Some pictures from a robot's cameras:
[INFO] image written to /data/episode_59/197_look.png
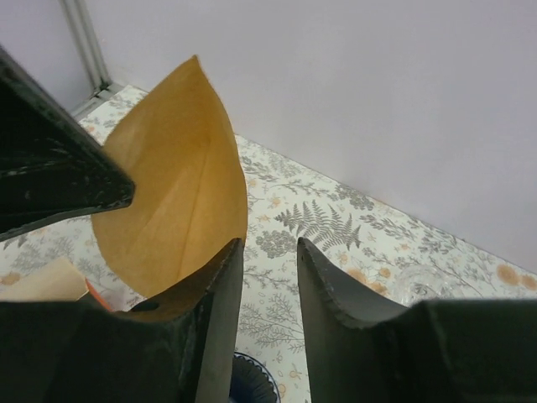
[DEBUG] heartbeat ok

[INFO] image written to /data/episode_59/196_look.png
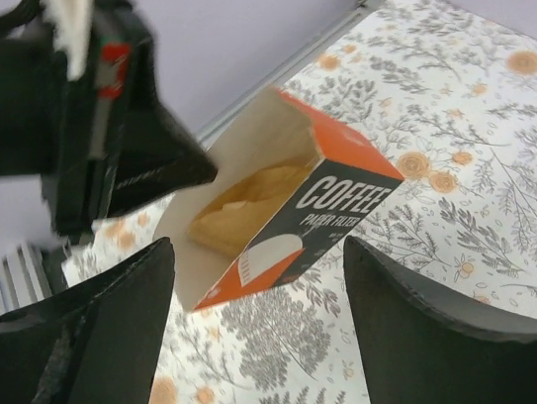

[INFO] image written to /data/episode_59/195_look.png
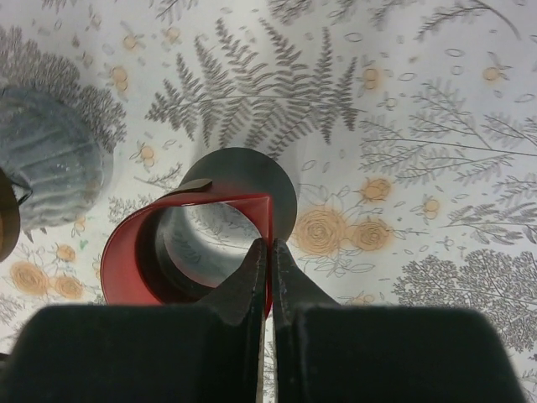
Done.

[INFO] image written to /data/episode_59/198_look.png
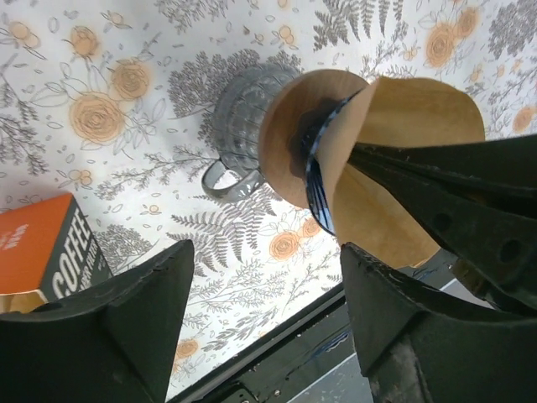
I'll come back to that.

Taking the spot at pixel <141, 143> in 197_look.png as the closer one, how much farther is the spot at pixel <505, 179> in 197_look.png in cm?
35.6
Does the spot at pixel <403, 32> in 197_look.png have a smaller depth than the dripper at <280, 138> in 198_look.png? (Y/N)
N
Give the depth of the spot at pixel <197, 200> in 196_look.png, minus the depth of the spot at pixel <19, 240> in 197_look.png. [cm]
-23.1
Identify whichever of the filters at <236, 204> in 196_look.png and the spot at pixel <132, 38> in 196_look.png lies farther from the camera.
filters at <236, 204> in 196_look.png
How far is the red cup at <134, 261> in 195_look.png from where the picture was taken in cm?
13.4
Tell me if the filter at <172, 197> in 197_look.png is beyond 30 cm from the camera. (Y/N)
N
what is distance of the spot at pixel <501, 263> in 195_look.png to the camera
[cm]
26.4
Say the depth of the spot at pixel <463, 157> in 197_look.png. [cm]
49.3
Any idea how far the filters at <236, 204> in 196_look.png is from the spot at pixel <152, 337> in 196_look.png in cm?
13.9
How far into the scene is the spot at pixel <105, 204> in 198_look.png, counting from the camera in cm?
29.2
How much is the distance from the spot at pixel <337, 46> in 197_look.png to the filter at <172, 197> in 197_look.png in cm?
39.7
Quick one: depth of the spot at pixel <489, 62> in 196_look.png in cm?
51.2
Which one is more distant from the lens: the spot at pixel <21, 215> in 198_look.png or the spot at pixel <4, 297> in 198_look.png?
spot at pixel <21, 215> in 198_look.png
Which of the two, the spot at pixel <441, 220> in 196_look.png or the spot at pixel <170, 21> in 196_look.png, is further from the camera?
spot at pixel <170, 21> in 196_look.png
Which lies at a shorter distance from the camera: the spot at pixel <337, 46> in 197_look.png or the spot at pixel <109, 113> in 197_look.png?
spot at pixel <337, 46> in 197_look.png
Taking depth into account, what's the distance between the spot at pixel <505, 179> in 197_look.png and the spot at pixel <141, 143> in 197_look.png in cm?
53.9
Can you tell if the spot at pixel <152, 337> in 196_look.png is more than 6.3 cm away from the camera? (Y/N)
Y
